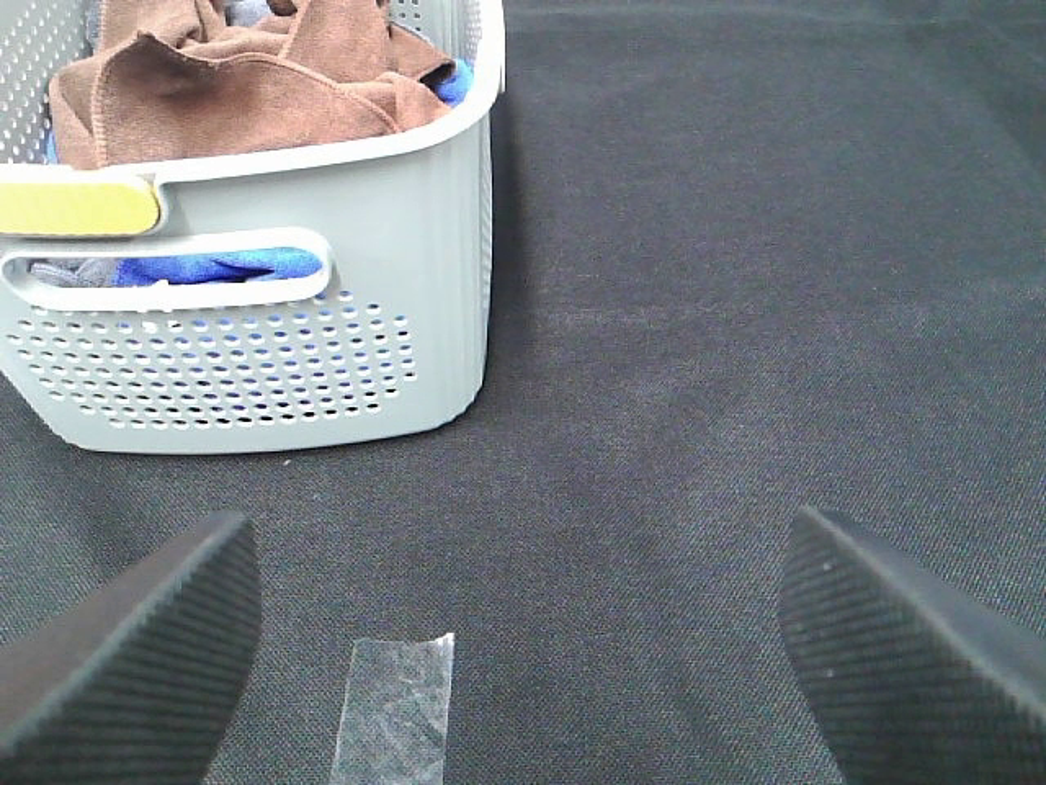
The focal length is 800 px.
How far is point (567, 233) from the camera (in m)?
0.539
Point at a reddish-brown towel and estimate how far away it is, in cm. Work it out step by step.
Location: (263, 74)
Endpoints: (48, 90), (437, 48)
Size in pixels = √((437 − 48)² + (90 − 48)²) = 391 px
Real size ≈ 23.8 cm
Distance = focal length × real size / size in pixels = 800 × 23.8 / 391 = 48.7 cm
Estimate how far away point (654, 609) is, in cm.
37.1
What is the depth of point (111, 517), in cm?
40.4
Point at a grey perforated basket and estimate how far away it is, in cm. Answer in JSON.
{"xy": [378, 327], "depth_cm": 35.4}
